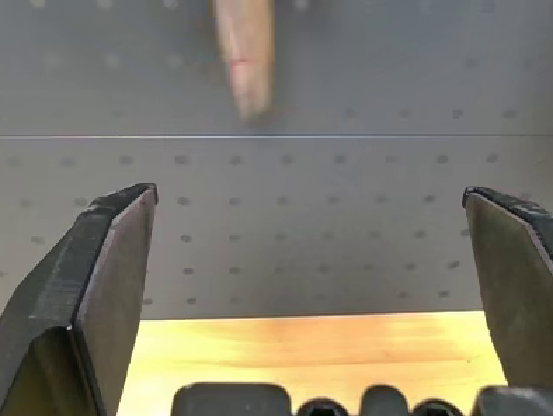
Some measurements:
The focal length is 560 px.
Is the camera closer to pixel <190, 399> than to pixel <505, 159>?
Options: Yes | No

Yes

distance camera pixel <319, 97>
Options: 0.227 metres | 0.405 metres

0.227 metres

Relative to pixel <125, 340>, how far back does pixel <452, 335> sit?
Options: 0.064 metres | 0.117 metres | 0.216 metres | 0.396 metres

0.216 metres

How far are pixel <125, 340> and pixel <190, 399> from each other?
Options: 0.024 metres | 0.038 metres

0.038 metres

